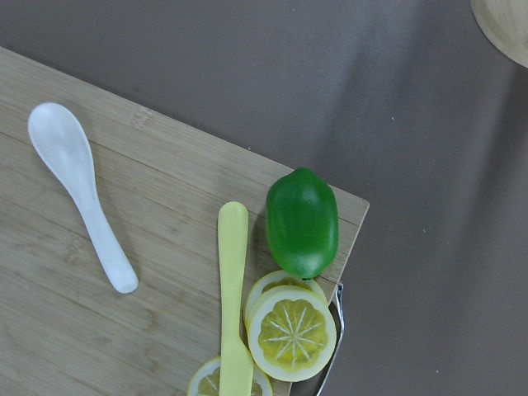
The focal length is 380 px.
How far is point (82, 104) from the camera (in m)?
0.30
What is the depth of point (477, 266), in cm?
28.7
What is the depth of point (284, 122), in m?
0.31
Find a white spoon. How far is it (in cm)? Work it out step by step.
Location: (58, 136)
Edge pixels: (39, 104), (137, 278)
Size in the image = sqrt((137 - 39)**2 + (278 - 104)**2) = 200 px
Real size ~ 14.5 cm
Depth = focal length * real size / size in the image = 380 * 14.5 / 200 = 27.6 cm
